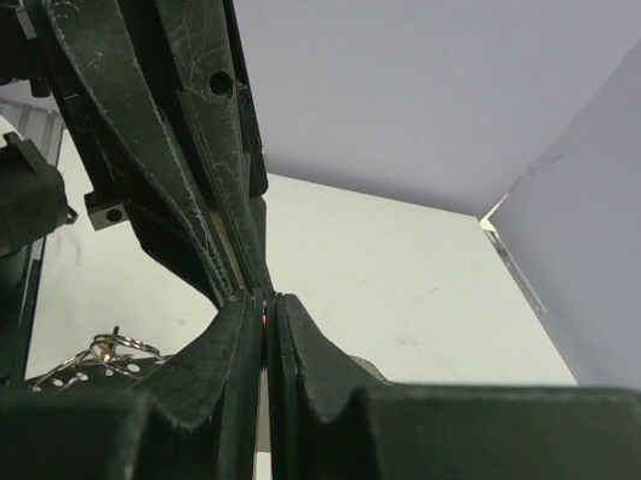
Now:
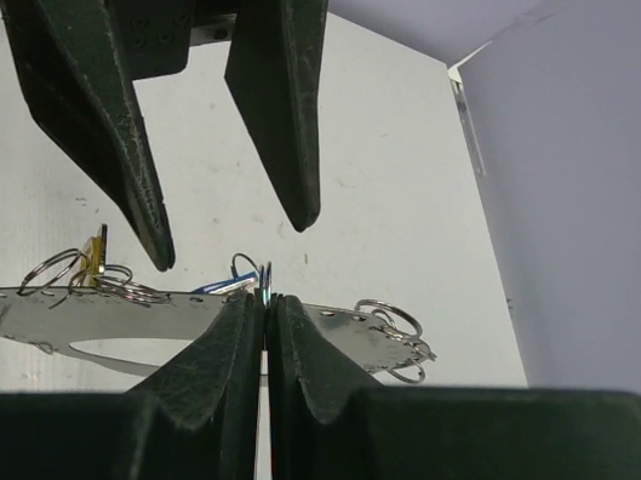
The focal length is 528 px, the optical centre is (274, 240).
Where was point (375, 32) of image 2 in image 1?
[401, 201]
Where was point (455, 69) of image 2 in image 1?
[486, 220]
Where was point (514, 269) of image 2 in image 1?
hidden
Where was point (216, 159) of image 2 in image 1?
hidden
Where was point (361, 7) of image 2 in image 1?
[384, 184]
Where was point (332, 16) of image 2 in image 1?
[360, 195]
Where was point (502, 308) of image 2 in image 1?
hidden
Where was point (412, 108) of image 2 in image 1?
[454, 261]
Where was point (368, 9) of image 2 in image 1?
[391, 183]
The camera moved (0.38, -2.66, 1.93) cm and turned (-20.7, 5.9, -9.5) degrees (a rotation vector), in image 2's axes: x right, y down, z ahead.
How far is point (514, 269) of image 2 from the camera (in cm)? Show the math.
Match in image 1: hidden, so can't triangulate
Estimated depth: about 79.2 cm
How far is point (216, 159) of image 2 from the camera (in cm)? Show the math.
Match in image 1: hidden, so can't triangulate
Estimated depth: about 54.8 cm
